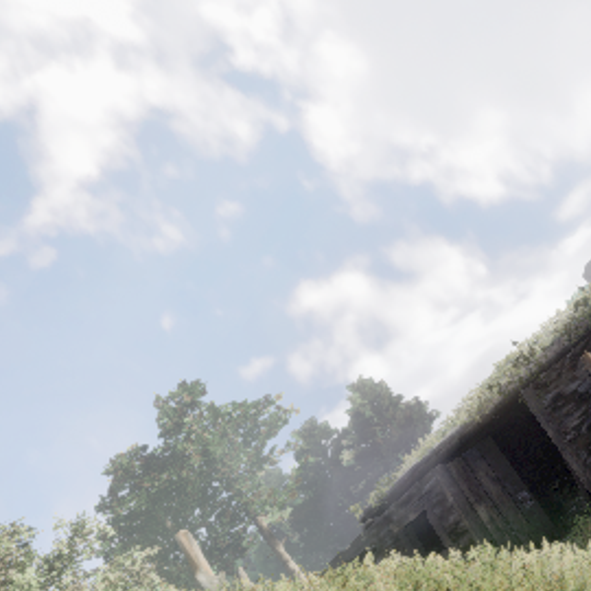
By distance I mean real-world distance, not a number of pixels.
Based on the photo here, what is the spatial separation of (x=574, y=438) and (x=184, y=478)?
23.1 metres

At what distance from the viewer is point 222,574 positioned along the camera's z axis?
14.0 m

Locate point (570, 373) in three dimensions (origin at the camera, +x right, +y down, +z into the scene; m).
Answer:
(4.69, 1.39, 11.51)

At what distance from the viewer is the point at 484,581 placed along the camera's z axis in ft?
11.3

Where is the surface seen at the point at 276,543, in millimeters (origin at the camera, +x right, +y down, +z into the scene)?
(-789, 11657, 31228)

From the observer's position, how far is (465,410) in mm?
13148

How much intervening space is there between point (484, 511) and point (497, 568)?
9882mm

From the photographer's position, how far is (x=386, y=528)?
47.4ft

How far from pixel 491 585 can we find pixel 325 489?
49.6 metres

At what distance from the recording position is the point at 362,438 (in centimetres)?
5234

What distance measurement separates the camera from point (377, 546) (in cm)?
1451

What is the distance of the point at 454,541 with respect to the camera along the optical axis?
13.2 metres

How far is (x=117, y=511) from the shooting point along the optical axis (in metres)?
30.6

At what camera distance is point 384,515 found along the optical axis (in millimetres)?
14524

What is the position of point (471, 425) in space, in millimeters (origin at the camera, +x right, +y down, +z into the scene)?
(3371, 2548, 12859)
